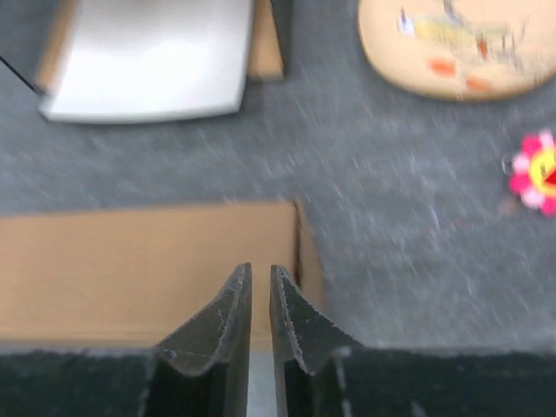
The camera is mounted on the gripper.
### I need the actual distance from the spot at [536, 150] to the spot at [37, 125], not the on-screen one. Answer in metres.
About 0.506m

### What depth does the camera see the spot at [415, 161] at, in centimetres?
About 38.5cm

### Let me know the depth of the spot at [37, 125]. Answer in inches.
About 18.5in

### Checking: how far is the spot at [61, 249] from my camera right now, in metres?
About 0.190m

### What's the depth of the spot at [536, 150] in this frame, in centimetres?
About 34.7cm

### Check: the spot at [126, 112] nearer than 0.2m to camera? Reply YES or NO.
NO

